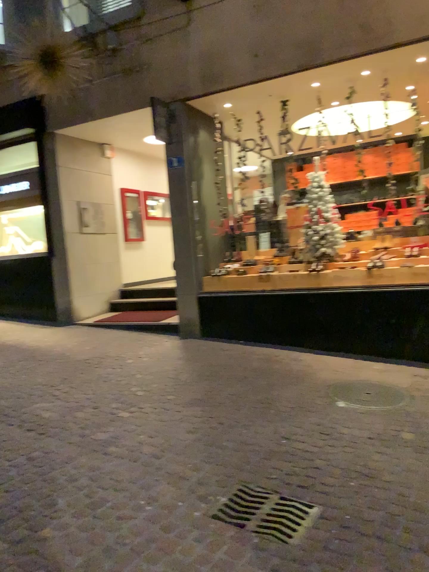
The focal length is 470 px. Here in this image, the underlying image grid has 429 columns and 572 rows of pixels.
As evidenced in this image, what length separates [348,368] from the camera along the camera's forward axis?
195 inches

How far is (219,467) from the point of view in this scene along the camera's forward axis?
2920 mm

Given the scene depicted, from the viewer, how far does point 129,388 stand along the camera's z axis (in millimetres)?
4320

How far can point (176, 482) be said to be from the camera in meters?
2.74

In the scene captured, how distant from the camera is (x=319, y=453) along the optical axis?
121 inches

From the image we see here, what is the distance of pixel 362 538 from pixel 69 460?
5.84 feet

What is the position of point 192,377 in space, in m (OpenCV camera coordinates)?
(-0.21, 0.96, 4.66)

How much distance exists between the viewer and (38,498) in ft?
8.39

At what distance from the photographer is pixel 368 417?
11.9ft

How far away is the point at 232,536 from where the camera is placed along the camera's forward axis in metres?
2.28

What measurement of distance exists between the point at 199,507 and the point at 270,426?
1.11 meters

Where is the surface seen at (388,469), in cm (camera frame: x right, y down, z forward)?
(106, 114, 286)

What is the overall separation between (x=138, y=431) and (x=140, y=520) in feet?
3.53

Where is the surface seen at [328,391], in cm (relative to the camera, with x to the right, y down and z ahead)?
(103, 99, 423)

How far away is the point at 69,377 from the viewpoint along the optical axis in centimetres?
462
